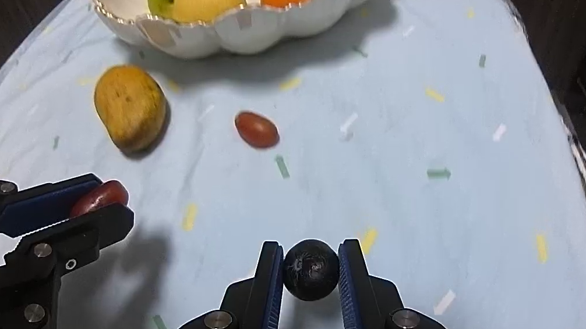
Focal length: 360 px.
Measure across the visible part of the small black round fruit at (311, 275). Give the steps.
Actual size ≈ 2.1 cm
Edge pixels: (311, 239), (311, 301)
Size in pixels = 301 - 239 = 62 px
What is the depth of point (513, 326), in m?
0.136
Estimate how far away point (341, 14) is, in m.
0.234
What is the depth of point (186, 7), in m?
0.241
